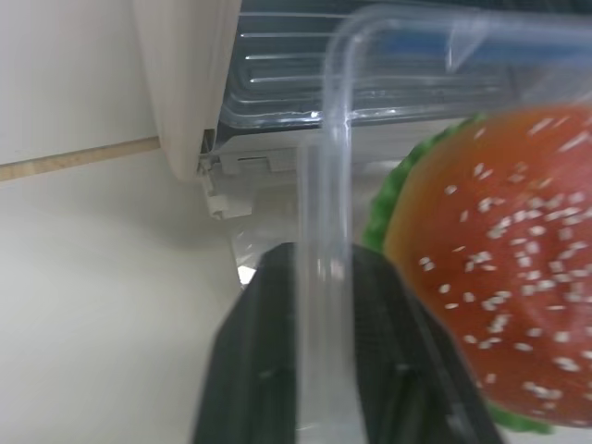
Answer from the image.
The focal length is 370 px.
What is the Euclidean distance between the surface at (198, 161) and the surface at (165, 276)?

59 mm.

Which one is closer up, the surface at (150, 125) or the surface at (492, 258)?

The surface at (492, 258).

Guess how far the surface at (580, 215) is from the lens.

93 mm.

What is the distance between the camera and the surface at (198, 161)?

184 mm.

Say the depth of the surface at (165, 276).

170 mm.

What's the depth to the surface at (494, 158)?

100 mm.

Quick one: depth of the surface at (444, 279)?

97 mm.

